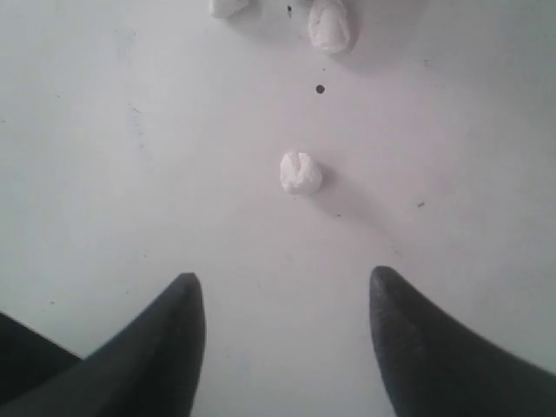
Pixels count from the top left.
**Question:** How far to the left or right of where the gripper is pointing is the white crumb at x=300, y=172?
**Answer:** 0.4 inches right

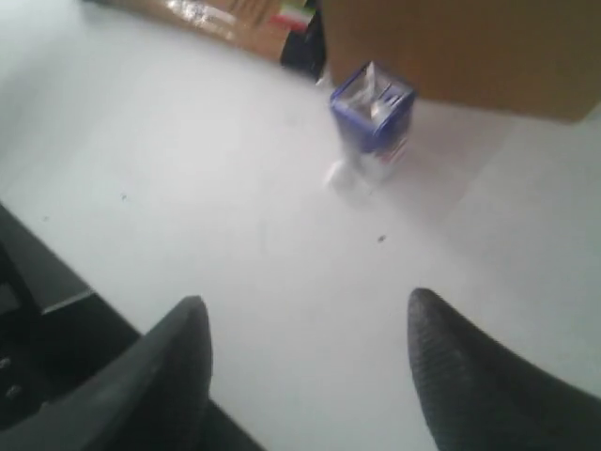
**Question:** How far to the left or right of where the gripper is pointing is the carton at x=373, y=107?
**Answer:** 2.0 inches right

